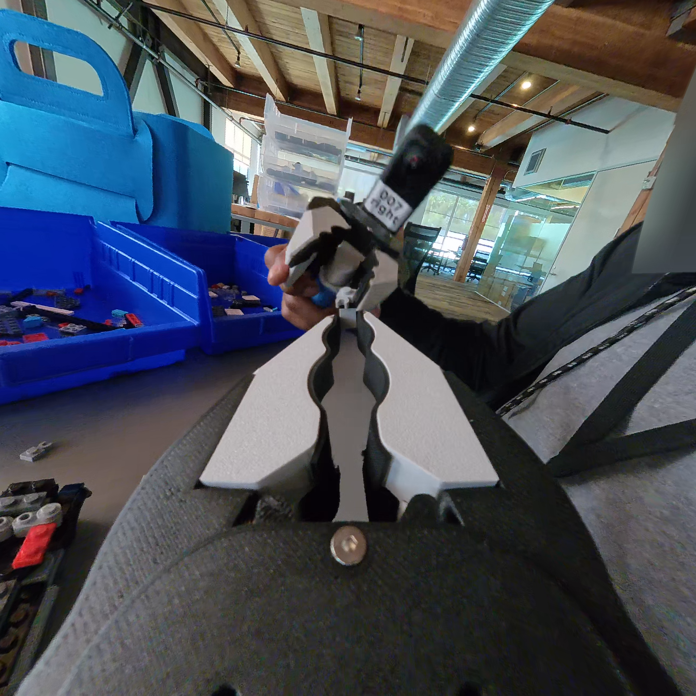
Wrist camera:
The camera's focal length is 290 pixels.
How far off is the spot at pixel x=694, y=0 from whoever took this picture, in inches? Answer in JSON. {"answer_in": 98.4}
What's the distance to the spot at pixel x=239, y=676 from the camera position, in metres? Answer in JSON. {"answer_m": 0.038}
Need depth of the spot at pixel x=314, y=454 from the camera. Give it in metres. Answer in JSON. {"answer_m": 0.071}
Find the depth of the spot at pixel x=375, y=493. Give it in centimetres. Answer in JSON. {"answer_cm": 21.6}
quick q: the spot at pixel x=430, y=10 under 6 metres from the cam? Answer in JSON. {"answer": true}
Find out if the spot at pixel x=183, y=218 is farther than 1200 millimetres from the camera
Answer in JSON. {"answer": false}
